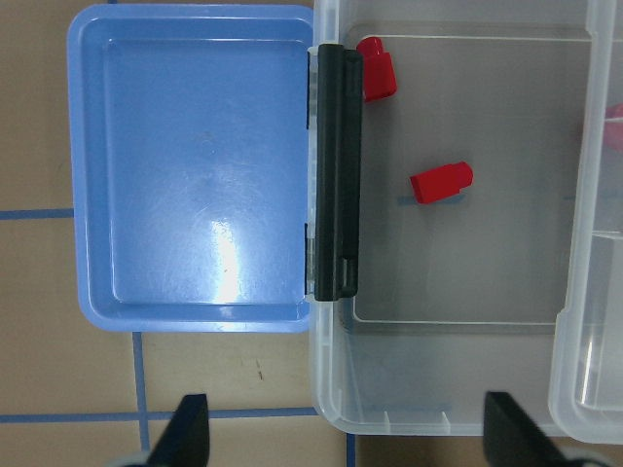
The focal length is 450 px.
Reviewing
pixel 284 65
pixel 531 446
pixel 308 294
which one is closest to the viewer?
pixel 531 446

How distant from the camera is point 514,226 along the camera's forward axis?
1.614 feet

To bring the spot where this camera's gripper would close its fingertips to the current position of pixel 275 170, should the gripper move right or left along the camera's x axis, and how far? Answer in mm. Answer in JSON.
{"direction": "left", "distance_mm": 55}

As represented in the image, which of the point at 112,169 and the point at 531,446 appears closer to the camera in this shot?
the point at 531,446

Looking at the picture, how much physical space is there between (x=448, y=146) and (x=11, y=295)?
51.1cm

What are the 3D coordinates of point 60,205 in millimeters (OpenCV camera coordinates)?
(-279, -30, 493)

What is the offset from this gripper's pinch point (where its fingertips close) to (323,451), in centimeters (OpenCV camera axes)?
(-0.2, 19.5, 36.0)

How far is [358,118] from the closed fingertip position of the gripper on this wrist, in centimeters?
21.5

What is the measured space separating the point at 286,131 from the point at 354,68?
17.7 cm

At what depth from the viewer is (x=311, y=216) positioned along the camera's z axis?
0.329 meters

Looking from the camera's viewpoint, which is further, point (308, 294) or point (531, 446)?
point (308, 294)

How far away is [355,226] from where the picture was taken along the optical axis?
328mm

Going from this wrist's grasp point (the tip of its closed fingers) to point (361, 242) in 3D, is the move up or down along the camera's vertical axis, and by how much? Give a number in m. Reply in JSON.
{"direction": "up", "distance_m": 0.048}

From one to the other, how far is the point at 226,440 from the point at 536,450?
1.561ft

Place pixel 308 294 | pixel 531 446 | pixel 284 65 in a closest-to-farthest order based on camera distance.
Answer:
pixel 531 446 < pixel 308 294 < pixel 284 65

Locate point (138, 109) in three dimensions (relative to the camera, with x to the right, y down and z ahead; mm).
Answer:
(-189, -132, 481)

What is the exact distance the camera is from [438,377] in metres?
0.509

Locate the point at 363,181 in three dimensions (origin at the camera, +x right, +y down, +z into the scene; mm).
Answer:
(52, -56, 487)

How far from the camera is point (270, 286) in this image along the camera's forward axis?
0.500 meters

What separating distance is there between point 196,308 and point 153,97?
232mm

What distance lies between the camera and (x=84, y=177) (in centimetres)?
46.3

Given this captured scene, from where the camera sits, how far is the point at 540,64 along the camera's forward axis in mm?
474

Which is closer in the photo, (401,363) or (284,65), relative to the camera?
(284,65)

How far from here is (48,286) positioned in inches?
19.76

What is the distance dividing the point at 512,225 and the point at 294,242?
0.239m

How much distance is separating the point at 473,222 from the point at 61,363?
489 mm

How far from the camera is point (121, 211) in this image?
1.612 ft
